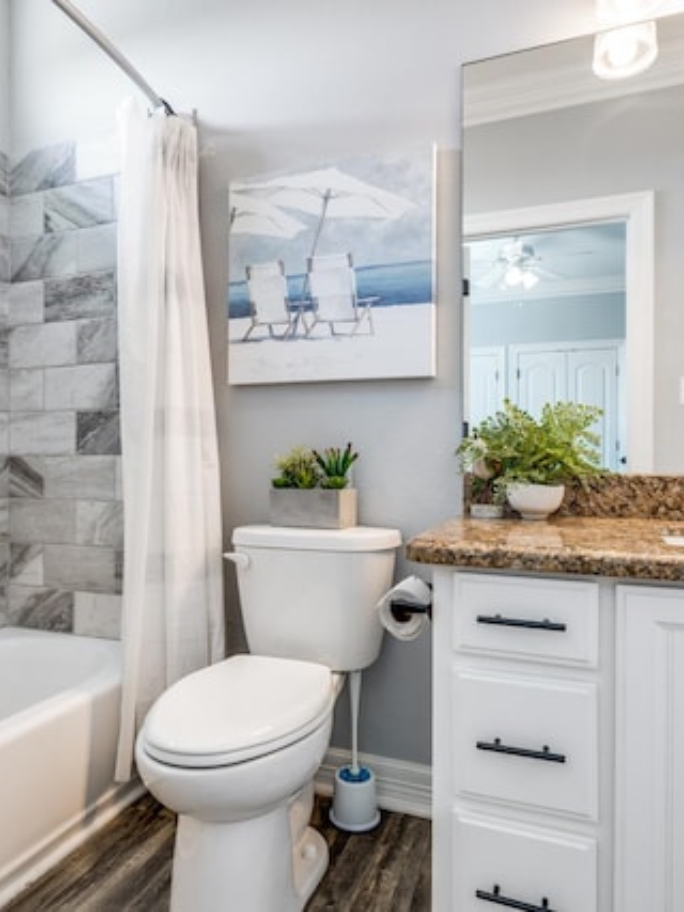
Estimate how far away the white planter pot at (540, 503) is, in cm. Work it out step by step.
Opposite edges: (507, 500), (562, 502)
Real size ≈ 13.9 cm
Size in pixels = sqrt((562 - 507)^2 + (502 - 500)^2) = 55 px
Focal length ≈ 640 px
Distance from the camera = focal length * real size / size in pixels = 640 * 13.9 / 55 = 161.7 cm
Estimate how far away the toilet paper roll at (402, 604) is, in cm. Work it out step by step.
Opposite edges: (408, 575), (408, 641)
Real size ≈ 15.5 cm
Size in pixels = 641 - 575 = 66 px
Distance from the camera = focal length * real size / size in pixels = 640 * 15.5 / 66 = 150.3 cm
